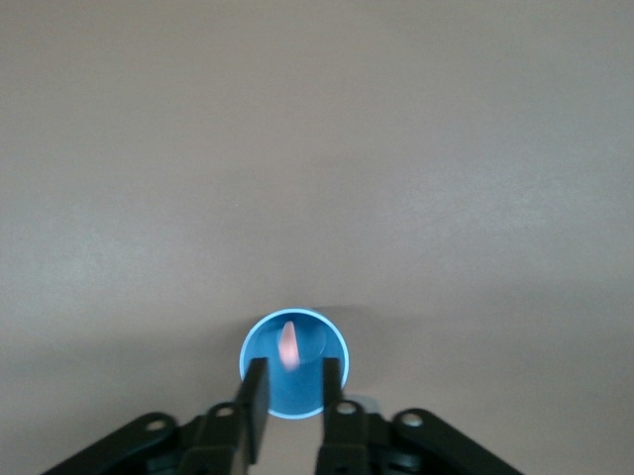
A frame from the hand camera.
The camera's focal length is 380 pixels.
**Question:** How far does the arm still need to advance before the fingertips are even with the blue cup, in centimeters? Digits only.
**Answer:** 13.7

**Question:** In the wrist camera's image, what's the vertical gap between the blue cup and the gripper's pointing direction, in centimeters? Digits only. Use signs: + is up.
**Answer:** -8.6

